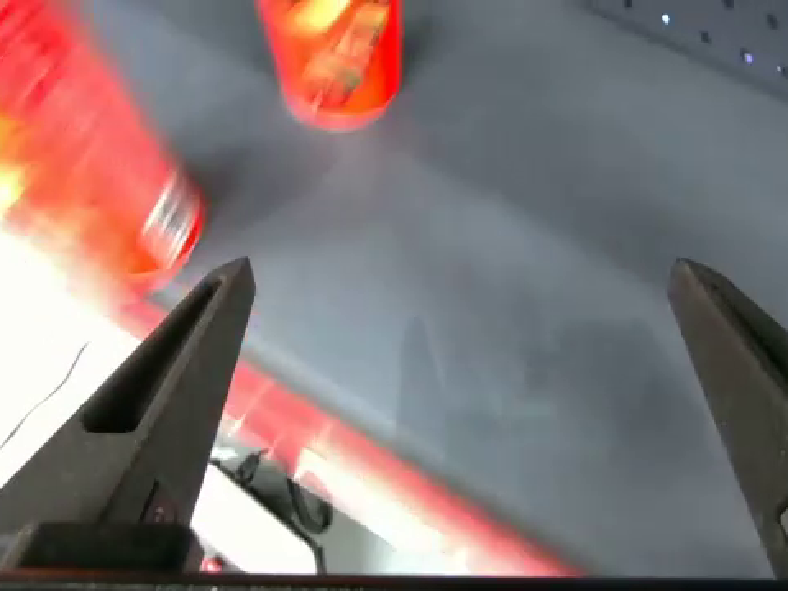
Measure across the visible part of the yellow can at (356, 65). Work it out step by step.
Physical span: about 6.5 cm
Opposite edges: (276, 65), (401, 65)
Span in pixels = 401 - 276 = 125 px
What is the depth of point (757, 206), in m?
0.299
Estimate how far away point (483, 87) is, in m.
0.320
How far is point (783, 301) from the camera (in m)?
0.278
